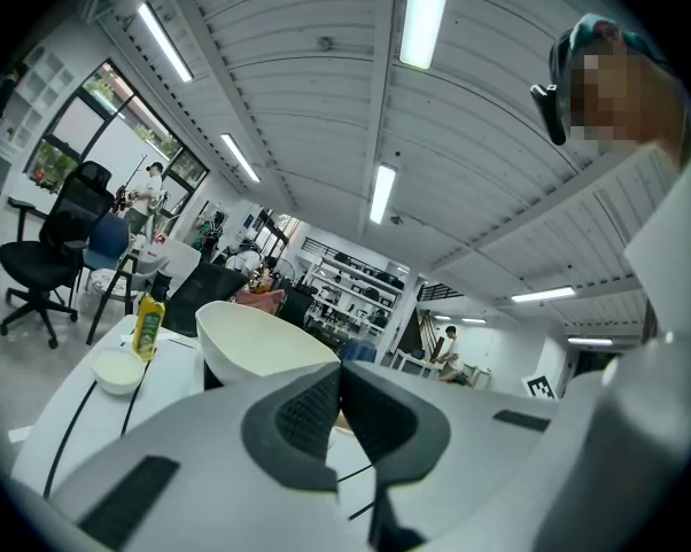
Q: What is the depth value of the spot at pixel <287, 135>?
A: 2.067 meters.
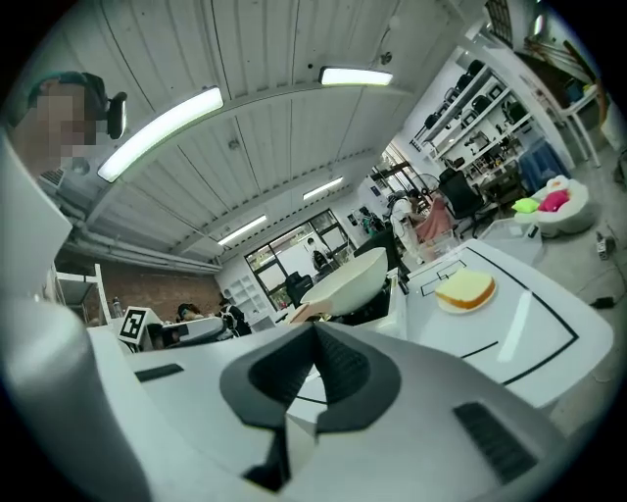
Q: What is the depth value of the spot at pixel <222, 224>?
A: 2.721 meters.
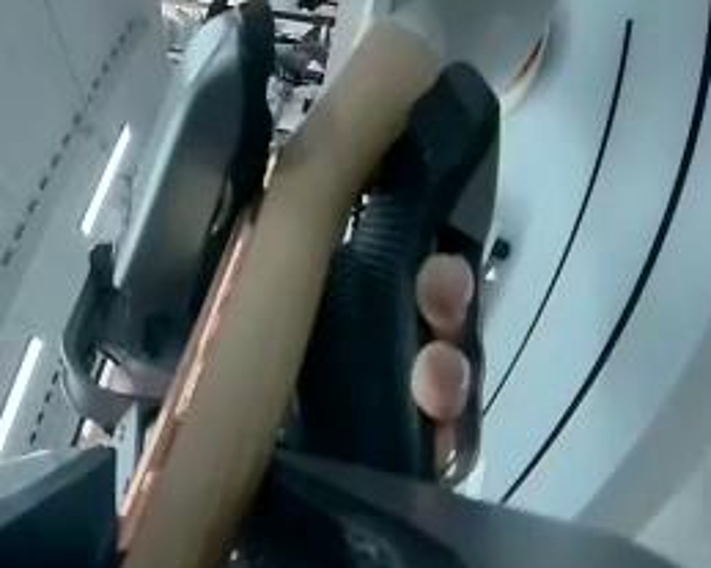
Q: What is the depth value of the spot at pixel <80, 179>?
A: 2.891 meters.
